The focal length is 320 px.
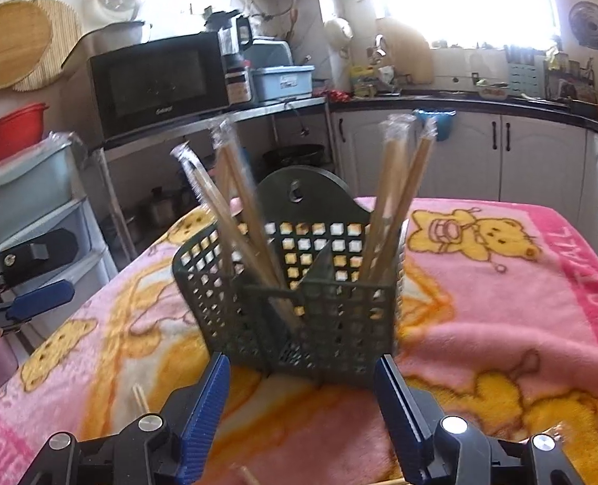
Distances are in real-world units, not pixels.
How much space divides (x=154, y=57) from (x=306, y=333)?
2.882ft

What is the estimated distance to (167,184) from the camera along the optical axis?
4.054 ft

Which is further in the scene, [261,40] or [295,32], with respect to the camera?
[295,32]

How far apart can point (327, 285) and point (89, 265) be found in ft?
2.64

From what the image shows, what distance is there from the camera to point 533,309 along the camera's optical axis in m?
0.28

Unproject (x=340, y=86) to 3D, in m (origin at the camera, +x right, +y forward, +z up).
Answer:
(0.251, 1.819, 0.968)

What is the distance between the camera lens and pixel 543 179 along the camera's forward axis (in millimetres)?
1104

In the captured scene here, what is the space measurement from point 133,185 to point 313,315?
117.9 cm

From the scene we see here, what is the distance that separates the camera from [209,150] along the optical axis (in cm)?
144.5

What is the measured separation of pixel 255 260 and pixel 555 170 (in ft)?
4.73

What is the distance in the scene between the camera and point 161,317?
0.38m

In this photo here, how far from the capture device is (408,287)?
0.35m

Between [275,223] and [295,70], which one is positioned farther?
[295,70]

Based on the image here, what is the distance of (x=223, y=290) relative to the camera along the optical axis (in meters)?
0.24

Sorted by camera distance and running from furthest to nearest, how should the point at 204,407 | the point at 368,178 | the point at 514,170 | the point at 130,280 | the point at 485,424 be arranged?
the point at 368,178
the point at 514,170
the point at 130,280
the point at 485,424
the point at 204,407

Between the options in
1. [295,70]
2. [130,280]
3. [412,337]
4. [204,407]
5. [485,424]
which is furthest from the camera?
[295,70]

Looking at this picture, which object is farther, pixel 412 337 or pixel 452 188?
pixel 452 188

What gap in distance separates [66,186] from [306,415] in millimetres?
820

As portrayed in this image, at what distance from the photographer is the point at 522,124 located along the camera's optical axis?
1.07m

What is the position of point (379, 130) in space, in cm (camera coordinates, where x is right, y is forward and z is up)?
(38.8, 148.1, 55.3)

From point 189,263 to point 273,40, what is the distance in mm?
1627

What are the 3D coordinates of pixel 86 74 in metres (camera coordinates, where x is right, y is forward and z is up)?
(-0.569, 0.650, 0.481)

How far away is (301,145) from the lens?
172.6 centimetres
